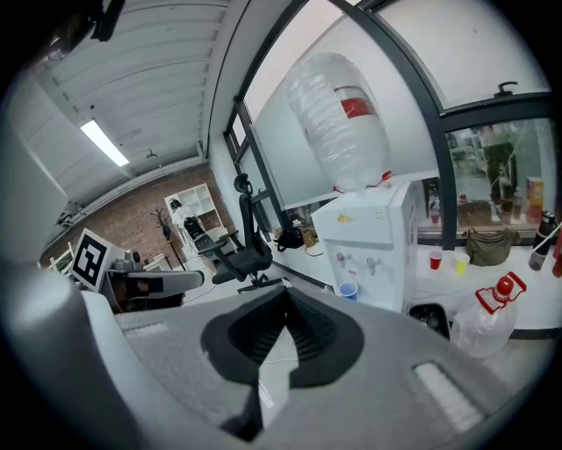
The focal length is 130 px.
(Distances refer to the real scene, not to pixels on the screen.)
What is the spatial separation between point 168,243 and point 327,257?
3.587 meters

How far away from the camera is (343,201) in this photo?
0.399 metres

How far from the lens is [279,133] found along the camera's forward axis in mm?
1297

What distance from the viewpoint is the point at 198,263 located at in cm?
237.8

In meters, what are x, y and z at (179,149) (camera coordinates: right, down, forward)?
(-2.475, -1.721, 2.453)

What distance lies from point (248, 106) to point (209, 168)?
2128 mm

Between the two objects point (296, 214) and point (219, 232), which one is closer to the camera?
point (296, 214)

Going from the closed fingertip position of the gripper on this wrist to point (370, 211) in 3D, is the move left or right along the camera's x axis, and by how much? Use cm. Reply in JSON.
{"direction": "right", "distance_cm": 22.4}

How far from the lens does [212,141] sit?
230.3 centimetres

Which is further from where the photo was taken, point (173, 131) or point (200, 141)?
point (200, 141)

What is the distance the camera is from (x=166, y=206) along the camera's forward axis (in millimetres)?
2524

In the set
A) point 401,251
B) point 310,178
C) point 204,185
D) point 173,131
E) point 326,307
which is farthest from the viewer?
point 204,185

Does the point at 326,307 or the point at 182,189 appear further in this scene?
the point at 182,189

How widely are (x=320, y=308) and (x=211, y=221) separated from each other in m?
3.524

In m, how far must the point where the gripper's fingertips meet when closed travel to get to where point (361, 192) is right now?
0.384

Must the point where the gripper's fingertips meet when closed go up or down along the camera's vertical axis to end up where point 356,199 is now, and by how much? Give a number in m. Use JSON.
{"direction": "up", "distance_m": 0.118}

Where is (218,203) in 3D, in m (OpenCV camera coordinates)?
(-1.665, -0.476, 3.164)

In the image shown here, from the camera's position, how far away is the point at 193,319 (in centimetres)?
4.5

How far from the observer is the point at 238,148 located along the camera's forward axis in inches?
89.50

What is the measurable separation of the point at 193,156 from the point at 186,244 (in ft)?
7.462

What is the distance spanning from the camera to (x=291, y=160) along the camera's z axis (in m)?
1.345

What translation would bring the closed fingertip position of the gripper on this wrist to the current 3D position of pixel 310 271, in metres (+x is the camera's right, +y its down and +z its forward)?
(0.268, 0.425, 1.132)

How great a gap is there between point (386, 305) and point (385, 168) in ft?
1.536

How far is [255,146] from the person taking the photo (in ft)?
5.480

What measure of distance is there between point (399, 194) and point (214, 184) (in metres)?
3.660

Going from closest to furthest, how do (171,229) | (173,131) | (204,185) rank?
(173,131) → (171,229) → (204,185)

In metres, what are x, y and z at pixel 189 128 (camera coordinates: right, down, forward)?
(-1.902, -1.883, 2.014)
